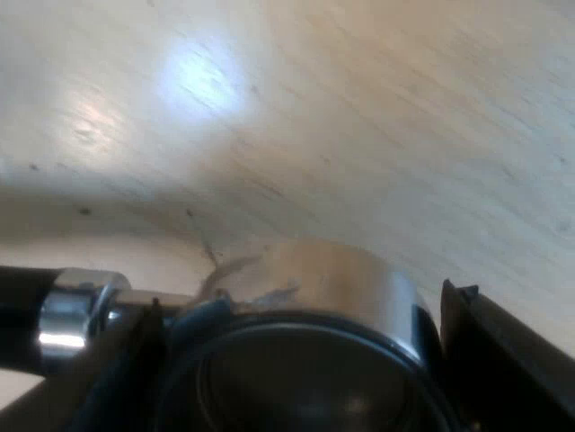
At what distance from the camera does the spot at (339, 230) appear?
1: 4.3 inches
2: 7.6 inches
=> 2
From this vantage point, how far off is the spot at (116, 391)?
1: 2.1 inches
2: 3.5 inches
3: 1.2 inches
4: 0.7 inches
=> 2
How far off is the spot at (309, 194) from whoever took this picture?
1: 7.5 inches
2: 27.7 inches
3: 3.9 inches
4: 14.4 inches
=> 1
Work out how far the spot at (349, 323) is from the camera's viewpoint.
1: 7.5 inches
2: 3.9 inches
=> 2
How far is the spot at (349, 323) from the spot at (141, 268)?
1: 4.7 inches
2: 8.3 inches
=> 1
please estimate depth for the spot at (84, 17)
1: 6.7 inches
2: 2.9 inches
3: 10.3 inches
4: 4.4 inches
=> 1
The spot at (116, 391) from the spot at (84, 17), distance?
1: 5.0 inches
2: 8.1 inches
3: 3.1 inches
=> 1
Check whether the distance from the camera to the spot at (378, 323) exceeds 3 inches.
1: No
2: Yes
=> 2
